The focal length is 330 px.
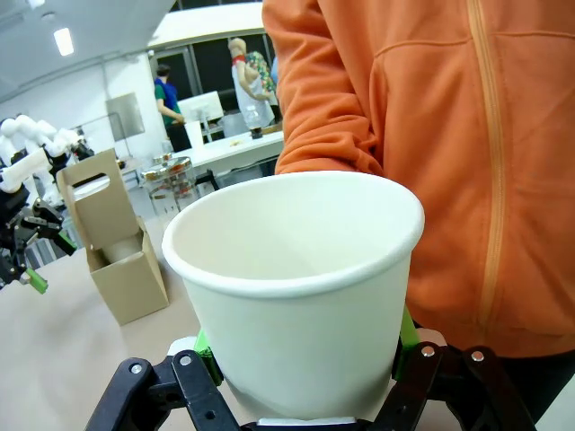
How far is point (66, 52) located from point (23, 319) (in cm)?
480.1

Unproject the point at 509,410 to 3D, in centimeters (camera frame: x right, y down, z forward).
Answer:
(6.4, 5.4, 6.7)

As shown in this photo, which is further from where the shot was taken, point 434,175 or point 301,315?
point 434,175

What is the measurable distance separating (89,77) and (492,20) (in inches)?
255.83

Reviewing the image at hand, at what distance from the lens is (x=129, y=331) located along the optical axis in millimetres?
386

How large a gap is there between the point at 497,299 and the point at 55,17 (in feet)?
13.024

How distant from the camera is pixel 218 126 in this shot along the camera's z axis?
518.1 cm

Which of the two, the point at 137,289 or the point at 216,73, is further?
the point at 216,73

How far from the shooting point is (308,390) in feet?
0.282

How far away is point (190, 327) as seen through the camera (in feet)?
1.238

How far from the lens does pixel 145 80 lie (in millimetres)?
5435

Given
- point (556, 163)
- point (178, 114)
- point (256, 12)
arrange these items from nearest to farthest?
point (556, 163) < point (178, 114) < point (256, 12)

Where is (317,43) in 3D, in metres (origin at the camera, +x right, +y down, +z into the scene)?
(0.030, -0.184, 0.302)

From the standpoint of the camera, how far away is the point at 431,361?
0.089 m

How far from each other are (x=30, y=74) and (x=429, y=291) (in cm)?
591.8

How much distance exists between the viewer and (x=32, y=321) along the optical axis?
0.445m

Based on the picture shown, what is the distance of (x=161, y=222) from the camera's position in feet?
2.506

